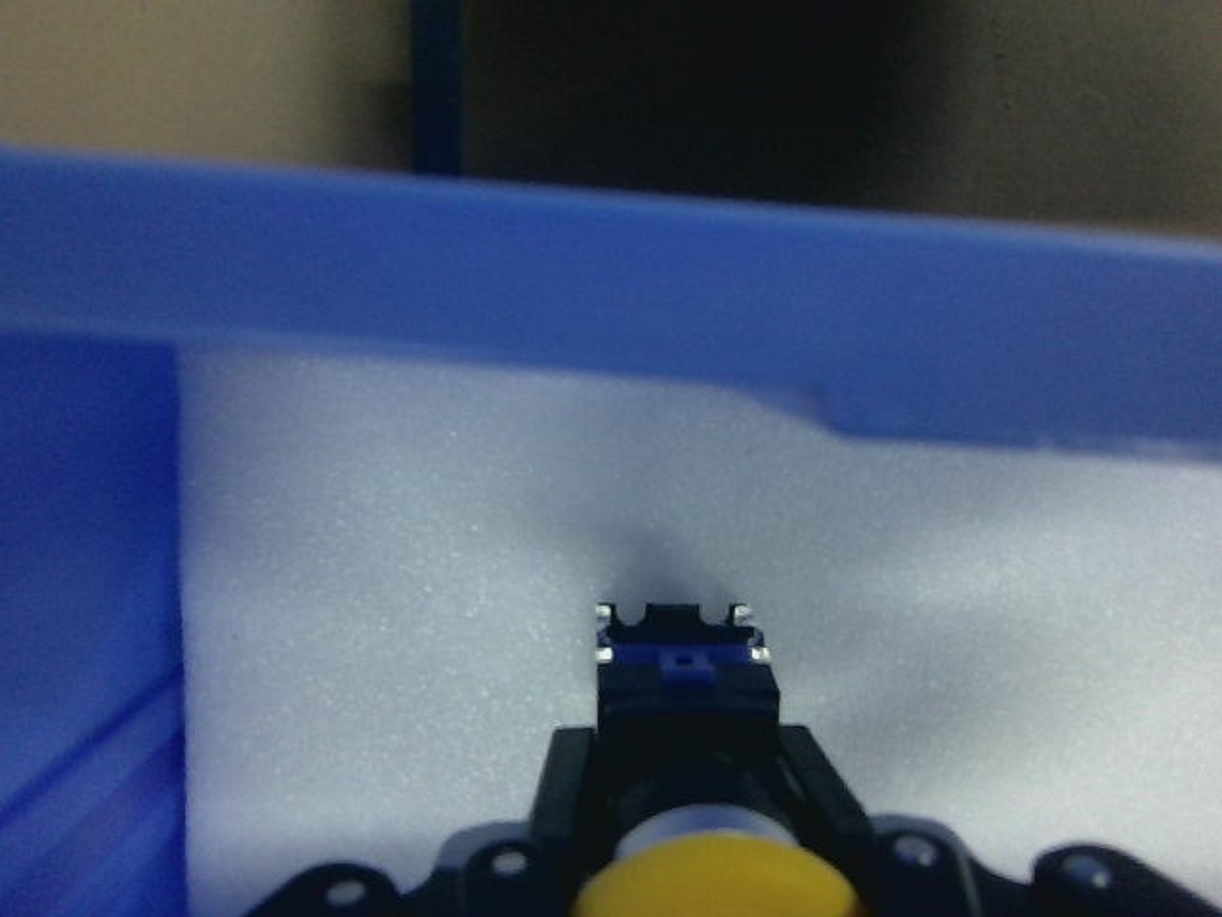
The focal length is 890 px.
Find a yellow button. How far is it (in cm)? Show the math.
Pixel: (715, 883)
Edges: (600, 873), (839, 873)
Apparent size = 839 - 600 = 239 px
True size ≈ 2.9 cm
Distance from the camera = focal length · true size / apparent size = 890 · 2.9 / 239 = 10.8 cm
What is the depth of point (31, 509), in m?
0.131
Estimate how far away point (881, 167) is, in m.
0.192
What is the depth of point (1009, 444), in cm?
6.3
